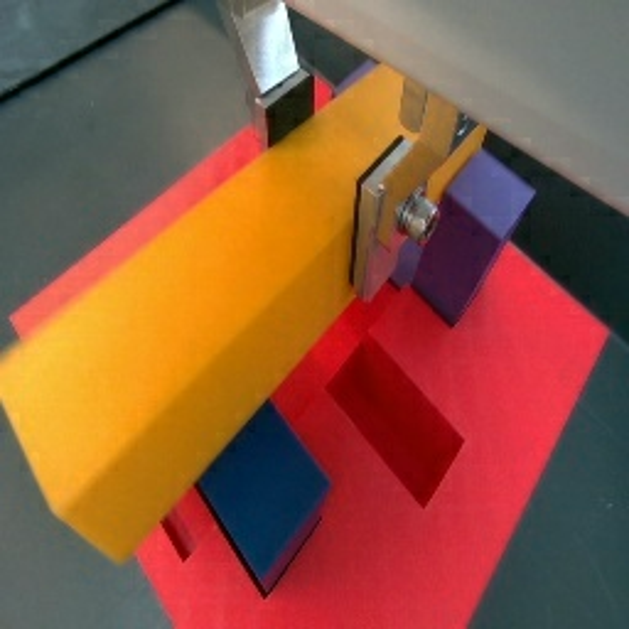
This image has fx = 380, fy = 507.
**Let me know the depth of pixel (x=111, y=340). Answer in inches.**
3.7 inches

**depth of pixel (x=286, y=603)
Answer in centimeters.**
15.4 centimeters

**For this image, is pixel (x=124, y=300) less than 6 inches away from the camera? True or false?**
True

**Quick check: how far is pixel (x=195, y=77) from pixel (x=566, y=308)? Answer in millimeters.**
338 millimeters

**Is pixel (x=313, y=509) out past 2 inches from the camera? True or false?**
True

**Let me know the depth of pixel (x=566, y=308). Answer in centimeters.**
21.5 centimeters

